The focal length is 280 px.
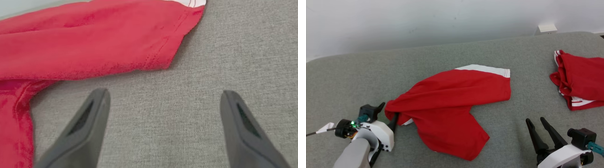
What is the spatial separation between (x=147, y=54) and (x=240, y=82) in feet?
0.230

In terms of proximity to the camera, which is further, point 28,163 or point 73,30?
point 73,30

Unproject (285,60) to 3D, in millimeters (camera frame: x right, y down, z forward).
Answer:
(91, -15, 183)

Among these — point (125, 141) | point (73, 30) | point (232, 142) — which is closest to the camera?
point (232, 142)

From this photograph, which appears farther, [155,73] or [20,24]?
[20,24]

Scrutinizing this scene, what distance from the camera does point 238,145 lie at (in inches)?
3.38

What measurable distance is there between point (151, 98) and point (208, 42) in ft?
0.212

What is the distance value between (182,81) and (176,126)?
36mm

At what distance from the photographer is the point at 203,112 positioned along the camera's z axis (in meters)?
0.180

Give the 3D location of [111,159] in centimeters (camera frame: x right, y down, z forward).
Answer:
(-2.3, 4.7, 18.3)

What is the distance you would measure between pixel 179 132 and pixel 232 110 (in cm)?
8.4

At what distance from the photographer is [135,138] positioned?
18.7cm

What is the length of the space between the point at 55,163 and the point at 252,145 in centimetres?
5.4

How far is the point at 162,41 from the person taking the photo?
217mm

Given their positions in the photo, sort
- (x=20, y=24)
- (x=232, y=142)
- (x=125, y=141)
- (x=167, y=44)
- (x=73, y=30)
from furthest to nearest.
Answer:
(x=20, y=24)
(x=73, y=30)
(x=167, y=44)
(x=125, y=141)
(x=232, y=142)

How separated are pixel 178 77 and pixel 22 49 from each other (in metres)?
0.134

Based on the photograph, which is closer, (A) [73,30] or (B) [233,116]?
(B) [233,116]

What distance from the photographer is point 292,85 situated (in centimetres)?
16.9

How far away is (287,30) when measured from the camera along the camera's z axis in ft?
0.653

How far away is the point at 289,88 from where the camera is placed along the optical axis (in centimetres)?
16.8

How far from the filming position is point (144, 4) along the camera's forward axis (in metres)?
0.253

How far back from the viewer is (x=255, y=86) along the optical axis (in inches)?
7.00

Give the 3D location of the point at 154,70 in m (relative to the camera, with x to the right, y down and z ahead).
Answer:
(0.004, -0.010, 0.219)
